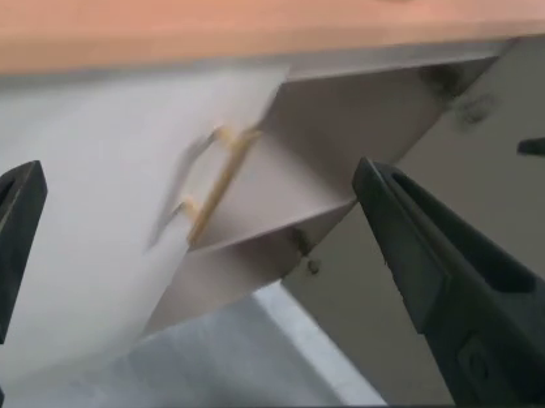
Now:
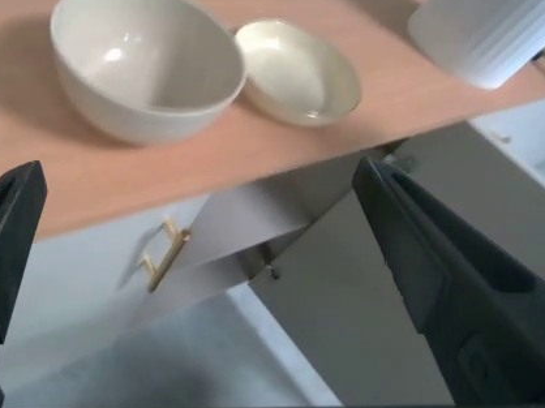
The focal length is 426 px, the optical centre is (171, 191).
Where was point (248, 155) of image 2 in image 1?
[331, 11]
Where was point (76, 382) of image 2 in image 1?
[89, 398]
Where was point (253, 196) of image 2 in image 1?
[288, 173]
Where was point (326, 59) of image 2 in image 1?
out of view
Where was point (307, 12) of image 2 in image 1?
out of view
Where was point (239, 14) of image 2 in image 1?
out of view
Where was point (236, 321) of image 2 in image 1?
[268, 329]
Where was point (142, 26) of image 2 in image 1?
out of view
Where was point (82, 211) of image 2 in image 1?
[124, 17]
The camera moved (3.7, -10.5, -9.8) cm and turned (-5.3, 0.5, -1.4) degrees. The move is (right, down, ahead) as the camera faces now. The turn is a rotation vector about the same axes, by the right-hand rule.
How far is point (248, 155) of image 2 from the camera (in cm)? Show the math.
Match in image 1: (331, 11)
Lens distortion: small
Without the rotation = (331, 11) rotated by (5.3, -0.5, 1.4) degrees = (339, -33)
Disparity in y = -33 − 155 = -188 px
Pixels from centre = -33 − 191 = -224 px
Depth = (focal length × move down − pixels from centre × move ahead) / disparity = (426 × (-10.5) − (-224) × (-9.8)) / (-188) = (-4473 − 2195.2) / (-188) = -6668.2 / (-188) = 35.5 cm
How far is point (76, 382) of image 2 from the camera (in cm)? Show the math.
Match in image 1: (89, 398)
Lens distortion: small
Without the rotation = (89, 398) rotated by (5.3, -0.5, 1.4) degrees = (84, 350)
Disparity in y = 350 − 382 = -32 px
Pixels from centre = 350 − 191 = 159 px
Depth = (focal length × move down − pixels from centre × move ahead) / disparity = (426 × (-10.5) − 159 × (-9.8)) / (-32) = (-4473 − (-1558.2)) / (-32) = -2914.8 / (-32) = 91.1 cm
